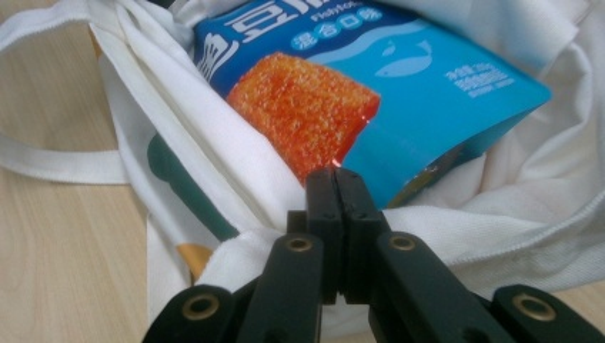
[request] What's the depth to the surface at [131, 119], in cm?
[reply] 19.5
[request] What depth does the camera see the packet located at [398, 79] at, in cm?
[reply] 14.8
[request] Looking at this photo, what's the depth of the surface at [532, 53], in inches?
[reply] 6.2
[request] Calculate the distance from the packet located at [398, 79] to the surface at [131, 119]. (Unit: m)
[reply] 0.161
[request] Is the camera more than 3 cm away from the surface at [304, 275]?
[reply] Yes.
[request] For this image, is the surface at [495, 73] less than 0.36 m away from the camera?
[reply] Yes.
